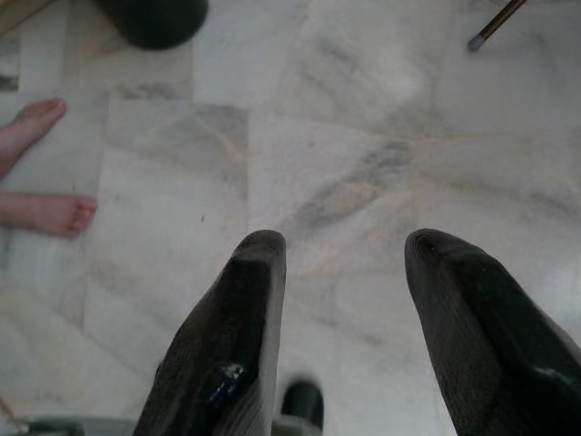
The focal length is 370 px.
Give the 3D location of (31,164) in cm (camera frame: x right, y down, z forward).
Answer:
(-58.4, -12.2, 83.0)

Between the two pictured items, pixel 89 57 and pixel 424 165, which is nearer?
pixel 424 165

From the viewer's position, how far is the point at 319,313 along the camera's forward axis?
0.673 metres

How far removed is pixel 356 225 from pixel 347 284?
0.113m

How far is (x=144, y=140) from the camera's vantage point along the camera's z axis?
0.804 meters

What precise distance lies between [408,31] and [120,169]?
699 mm

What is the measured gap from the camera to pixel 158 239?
74.2 cm

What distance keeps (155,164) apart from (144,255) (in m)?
0.194

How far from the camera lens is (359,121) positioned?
0.753 meters

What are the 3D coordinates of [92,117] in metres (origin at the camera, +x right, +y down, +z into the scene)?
(-0.448, -0.228, 0.831)

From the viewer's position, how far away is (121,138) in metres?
0.814

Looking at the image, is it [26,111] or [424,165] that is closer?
[424,165]

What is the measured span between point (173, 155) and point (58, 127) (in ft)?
0.961

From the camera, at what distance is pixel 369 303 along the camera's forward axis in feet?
2.195

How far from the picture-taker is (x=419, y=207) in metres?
0.702

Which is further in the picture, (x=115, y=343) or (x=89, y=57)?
(x=89, y=57)

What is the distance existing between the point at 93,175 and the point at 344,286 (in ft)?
1.922

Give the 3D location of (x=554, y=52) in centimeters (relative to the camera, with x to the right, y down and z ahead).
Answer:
(58.9, -36.9, 81.9)

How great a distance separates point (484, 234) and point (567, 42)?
518 millimetres

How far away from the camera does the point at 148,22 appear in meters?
0.788

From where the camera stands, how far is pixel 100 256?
75.2 cm
